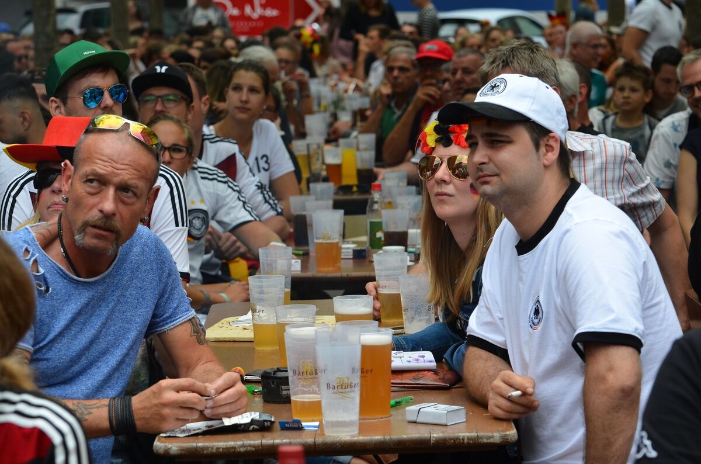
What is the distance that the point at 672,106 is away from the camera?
8383 millimetres

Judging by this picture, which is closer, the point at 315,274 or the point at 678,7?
the point at 315,274

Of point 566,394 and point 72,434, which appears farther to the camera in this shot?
point 566,394

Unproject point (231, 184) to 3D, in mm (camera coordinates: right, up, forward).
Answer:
(-803, 318, 6184)

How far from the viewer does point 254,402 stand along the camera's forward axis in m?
3.13

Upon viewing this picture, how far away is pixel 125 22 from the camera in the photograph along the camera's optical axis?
578 inches

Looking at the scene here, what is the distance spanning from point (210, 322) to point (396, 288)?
0.93 metres

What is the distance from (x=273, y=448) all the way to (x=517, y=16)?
70.6 ft

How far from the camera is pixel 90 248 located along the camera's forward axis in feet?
9.99

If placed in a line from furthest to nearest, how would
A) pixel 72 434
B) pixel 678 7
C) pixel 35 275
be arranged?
pixel 678 7
pixel 35 275
pixel 72 434

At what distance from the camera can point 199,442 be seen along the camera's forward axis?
274 cm

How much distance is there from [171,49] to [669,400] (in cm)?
1111

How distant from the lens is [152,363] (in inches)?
151

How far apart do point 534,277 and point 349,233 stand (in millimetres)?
3717

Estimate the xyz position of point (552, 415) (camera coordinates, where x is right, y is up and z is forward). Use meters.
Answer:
(0.64, -0.58, 2.90)

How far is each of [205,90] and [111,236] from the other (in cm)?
456

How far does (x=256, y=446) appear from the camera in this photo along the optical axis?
107 inches

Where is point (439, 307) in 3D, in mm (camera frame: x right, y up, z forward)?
(372, -315, 3846)

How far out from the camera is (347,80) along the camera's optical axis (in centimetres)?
1664

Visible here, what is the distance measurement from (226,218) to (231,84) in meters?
1.80

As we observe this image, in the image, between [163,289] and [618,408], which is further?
[163,289]

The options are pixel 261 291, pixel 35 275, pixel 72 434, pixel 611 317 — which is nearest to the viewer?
pixel 72 434

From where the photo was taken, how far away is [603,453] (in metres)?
2.61
